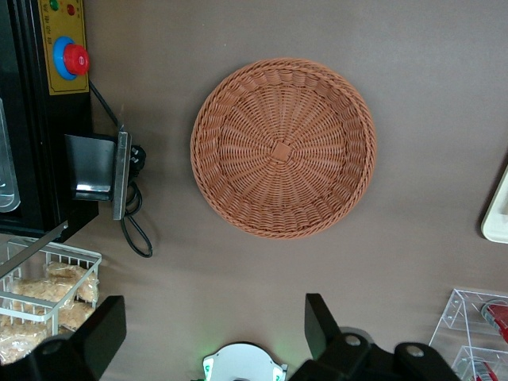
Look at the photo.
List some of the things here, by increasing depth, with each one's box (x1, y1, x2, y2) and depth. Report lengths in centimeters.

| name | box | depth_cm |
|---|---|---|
| black machine | [0, 0, 98, 241] | 41.3 |
| round wicker basket | [191, 58, 376, 238] | 52.0 |
| white wire basket | [0, 237, 102, 335] | 54.4 |
| plastic wrapped bread | [0, 324, 48, 364] | 54.6 |
| plastic wrapped bread | [6, 277, 75, 313] | 58.4 |
| plastic wrapped bread | [59, 302, 94, 331] | 61.0 |
| plastic wrapped bread | [58, 326, 74, 335] | 61.2 |
| plastic wrapped bread | [45, 262, 98, 302] | 62.0 |
| white wire basket | [429, 289, 508, 381] | 66.8 |

